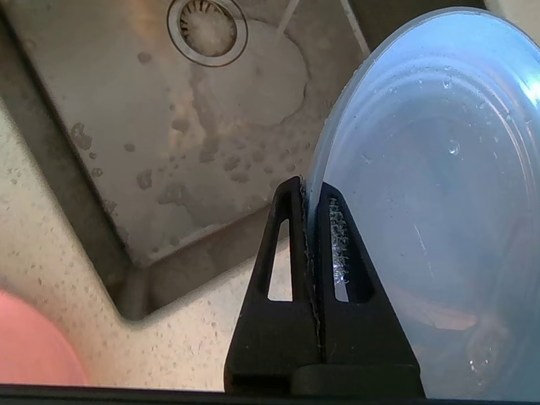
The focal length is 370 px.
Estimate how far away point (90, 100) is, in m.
0.470
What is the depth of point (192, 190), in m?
0.505
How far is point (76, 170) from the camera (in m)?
0.446
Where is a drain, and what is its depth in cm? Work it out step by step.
Pixel: (206, 21)
Opposite edges: (169, 33), (246, 33)
Size in the image = 246 - 169 = 77 px
Real size ~ 11.3 cm
Distance = focal length * real size / size in the image = 370 * 11.3 / 77 = 54.3 cm
